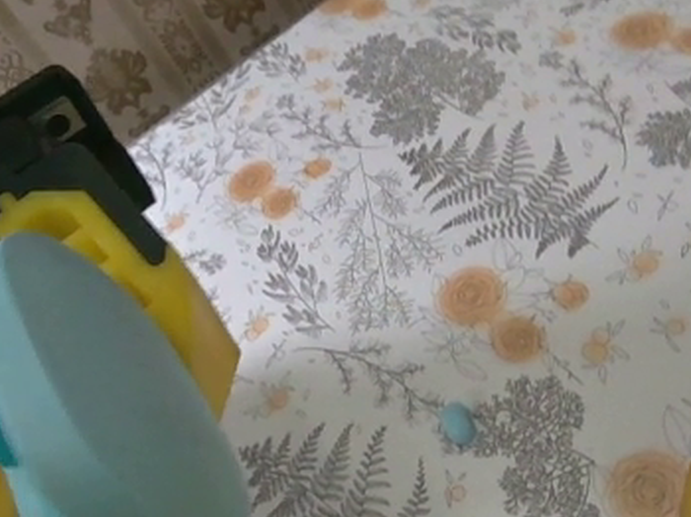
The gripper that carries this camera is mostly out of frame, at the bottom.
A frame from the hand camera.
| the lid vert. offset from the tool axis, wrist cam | up 1.0 cm |
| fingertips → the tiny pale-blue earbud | 32.0 cm |
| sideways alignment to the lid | left 3.1 cm |
